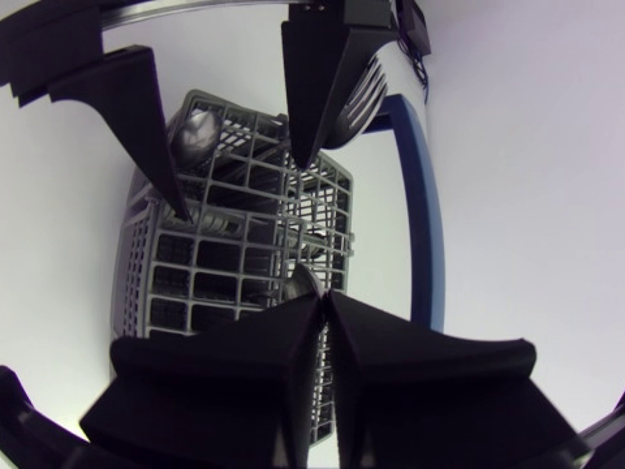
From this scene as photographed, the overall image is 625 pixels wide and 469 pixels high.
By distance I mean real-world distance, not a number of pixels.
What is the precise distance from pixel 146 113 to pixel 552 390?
717mm

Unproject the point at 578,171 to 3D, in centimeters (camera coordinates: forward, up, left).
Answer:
(44.3, 13.1, -58.5)

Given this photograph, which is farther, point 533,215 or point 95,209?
point 533,215

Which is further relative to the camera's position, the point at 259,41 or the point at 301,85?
the point at 259,41

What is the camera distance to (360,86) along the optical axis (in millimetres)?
122

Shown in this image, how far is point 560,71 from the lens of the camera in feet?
1.578

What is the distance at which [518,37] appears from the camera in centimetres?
57.5

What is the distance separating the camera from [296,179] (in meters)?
0.196

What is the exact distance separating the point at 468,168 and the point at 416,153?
0.629 metres

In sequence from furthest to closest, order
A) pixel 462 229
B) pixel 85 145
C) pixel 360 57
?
pixel 462 229 > pixel 85 145 > pixel 360 57

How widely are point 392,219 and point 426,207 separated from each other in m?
0.432

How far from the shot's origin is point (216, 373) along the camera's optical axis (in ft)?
0.127

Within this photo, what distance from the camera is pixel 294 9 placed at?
108 millimetres

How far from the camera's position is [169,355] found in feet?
0.132

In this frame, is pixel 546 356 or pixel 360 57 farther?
pixel 546 356

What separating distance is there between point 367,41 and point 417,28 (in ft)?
2.737

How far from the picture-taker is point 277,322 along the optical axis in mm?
66

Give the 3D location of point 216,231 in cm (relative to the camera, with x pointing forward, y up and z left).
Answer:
(16.0, 0.1, 5.4)

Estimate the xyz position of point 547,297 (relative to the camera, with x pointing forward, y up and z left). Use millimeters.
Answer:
(457, -138, -478)

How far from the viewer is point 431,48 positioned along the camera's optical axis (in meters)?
0.793

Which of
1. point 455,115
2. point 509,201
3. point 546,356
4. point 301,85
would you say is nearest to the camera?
point 301,85

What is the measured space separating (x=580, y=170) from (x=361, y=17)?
0.669m

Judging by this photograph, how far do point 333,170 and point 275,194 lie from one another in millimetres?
64
